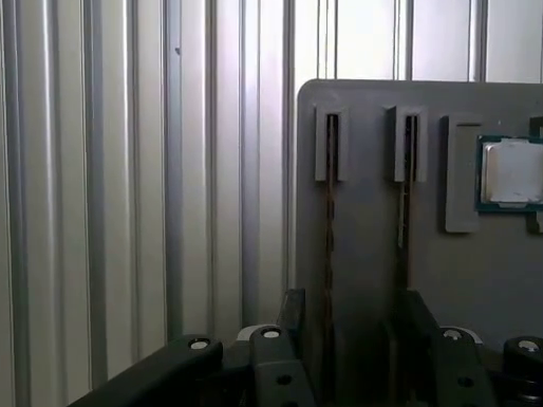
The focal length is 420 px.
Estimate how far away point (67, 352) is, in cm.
21.7
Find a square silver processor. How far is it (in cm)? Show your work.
Pixel: (513, 163)
Opposite edges: (512, 207), (515, 139)
Apparent size = √((515 − 512)² + (207 − 139)²) = 68 px
True size ≈ 3.3 cm
Distance from the camera = focal length × true size / apparent size = 420 × 3.3 / 68 = 20.4 cm
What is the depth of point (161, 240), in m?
0.22
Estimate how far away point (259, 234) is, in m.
0.22
